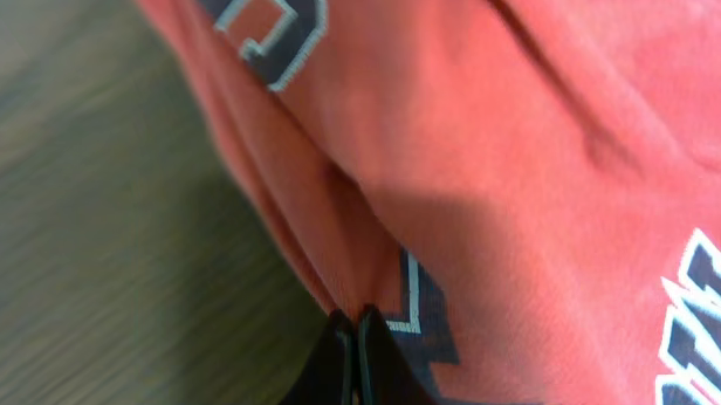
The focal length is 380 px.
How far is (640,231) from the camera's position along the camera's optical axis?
0.351 ft

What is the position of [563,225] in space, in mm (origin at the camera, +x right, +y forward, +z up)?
(55, 103, -6)

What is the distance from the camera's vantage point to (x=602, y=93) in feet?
0.363

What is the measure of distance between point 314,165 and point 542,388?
79 millimetres

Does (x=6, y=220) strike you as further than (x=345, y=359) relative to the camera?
Yes

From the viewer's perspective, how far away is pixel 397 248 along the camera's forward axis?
0.098 meters

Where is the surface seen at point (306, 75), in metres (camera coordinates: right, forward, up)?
(-0.014, 0.099, 0.033)

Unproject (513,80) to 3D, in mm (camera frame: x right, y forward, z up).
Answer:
(44, 110, 35)

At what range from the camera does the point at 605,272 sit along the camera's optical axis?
0.338 ft

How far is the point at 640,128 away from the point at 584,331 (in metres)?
0.061

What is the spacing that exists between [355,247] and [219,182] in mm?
46

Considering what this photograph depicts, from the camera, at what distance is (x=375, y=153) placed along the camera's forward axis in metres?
0.098

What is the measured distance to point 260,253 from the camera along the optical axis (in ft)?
0.354

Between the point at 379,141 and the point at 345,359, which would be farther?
the point at 379,141

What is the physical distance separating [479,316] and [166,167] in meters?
0.096

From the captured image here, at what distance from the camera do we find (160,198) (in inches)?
4.32

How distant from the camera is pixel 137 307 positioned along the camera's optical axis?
10.5 centimetres

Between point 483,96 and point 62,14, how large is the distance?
0.441 ft

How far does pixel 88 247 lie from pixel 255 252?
0.160 ft

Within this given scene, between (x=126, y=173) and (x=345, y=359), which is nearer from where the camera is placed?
(x=345, y=359)

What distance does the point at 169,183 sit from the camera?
111 millimetres
